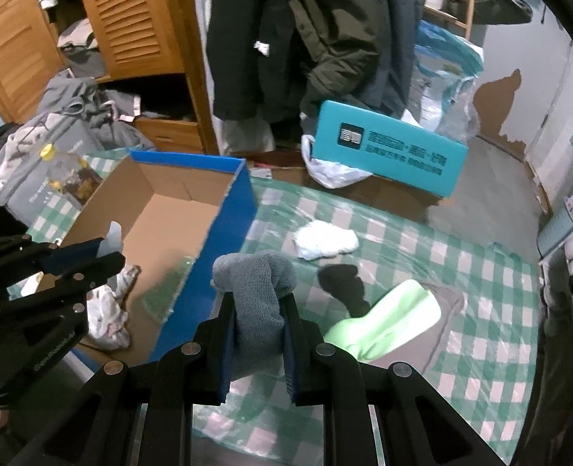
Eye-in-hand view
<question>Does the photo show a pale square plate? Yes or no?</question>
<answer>No.</answer>
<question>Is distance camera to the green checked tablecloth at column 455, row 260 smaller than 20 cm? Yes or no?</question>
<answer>No.</answer>
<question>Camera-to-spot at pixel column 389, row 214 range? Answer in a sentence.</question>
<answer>That's 40.2 cm.</answer>
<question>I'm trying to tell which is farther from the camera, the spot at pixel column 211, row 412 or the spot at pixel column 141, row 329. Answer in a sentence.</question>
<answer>The spot at pixel column 141, row 329 is farther.</answer>
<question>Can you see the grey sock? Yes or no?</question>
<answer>Yes.</answer>
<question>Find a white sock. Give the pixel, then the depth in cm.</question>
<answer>column 325, row 239, 34.9 cm</answer>
